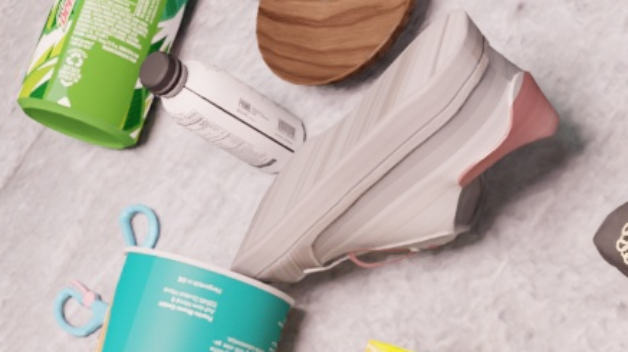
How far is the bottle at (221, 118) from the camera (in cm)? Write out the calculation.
Edge pixels: (142, 61), (294, 152)
Physical size ~ 10.4 cm
Size in pixels = sqrt((294 - 142)**2 + (152 - 61)**2) = 177 px
Focal length ~ 1320 px
Distance from the camera = focal length * physical size / size in pixels = 1320 * 10.4 / 177 = 77.6 cm
